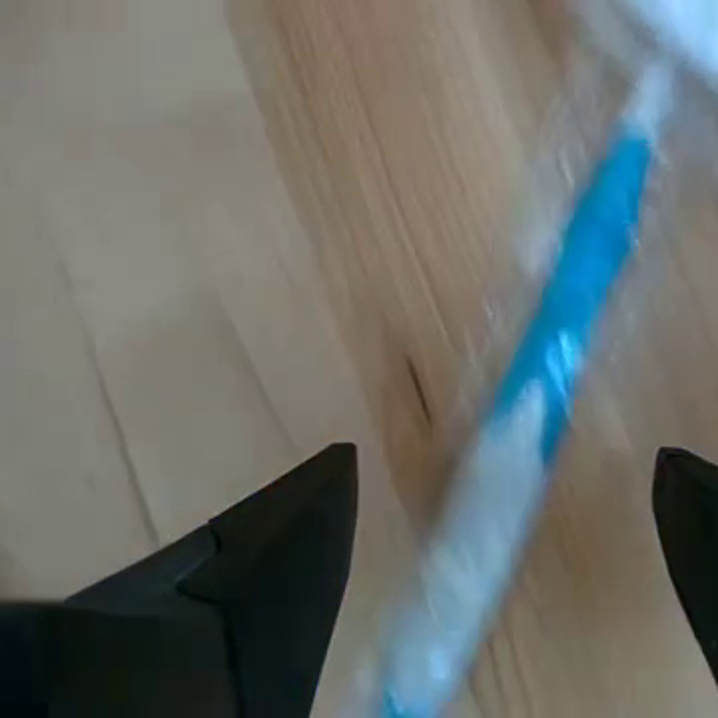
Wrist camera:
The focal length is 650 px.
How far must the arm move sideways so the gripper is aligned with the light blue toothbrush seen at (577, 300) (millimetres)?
13 millimetres right
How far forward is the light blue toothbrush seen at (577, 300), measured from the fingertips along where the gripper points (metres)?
About 0.019 metres
